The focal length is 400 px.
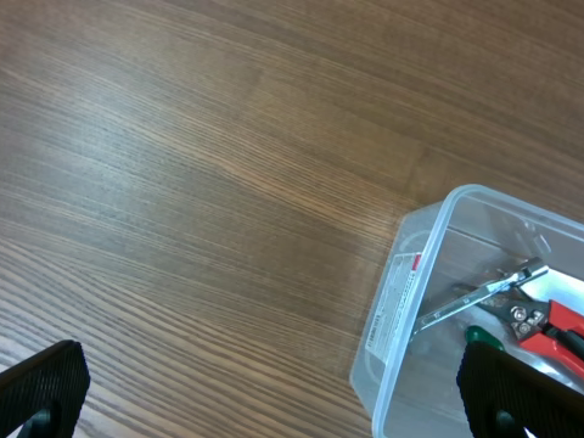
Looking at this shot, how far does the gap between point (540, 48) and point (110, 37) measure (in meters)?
0.41

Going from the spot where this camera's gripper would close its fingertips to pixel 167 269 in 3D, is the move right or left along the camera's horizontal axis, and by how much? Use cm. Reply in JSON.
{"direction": "left", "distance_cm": 10.1}

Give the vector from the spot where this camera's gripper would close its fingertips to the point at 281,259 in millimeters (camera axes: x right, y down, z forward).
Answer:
(-5, 1, 248)

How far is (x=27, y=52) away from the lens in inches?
12.92

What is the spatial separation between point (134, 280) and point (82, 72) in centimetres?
18.5

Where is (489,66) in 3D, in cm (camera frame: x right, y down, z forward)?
(19.0, -14.7, 38.4)

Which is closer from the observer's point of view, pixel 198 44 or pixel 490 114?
pixel 198 44

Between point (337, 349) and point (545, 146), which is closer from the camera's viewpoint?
point (337, 349)

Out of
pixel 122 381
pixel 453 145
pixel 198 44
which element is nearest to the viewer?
pixel 122 381

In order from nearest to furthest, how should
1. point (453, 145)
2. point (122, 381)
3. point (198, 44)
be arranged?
point (122, 381) < point (198, 44) < point (453, 145)

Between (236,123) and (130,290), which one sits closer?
(130,290)

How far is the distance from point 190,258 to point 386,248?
0.564 ft

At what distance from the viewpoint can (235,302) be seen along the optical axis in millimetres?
334

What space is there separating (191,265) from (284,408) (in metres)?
0.14

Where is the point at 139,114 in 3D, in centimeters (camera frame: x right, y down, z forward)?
(-13.2, -9.0, 33.6)

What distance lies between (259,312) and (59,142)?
222 millimetres

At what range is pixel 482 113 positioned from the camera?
1.244 feet

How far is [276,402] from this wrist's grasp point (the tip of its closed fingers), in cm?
26.7

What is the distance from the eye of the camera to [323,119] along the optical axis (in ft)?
1.18

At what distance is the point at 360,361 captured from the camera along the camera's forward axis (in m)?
0.34

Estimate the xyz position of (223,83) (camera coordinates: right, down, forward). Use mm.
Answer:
(-61, -120, 349)

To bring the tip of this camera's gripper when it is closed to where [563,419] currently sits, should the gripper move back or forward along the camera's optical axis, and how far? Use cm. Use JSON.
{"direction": "back", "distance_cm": 3.1}

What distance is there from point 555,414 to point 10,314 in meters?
0.37

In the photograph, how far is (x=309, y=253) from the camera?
1.136ft

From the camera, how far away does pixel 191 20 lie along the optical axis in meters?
0.35

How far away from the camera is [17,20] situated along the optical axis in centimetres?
32.9

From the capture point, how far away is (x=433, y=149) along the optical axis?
370 millimetres
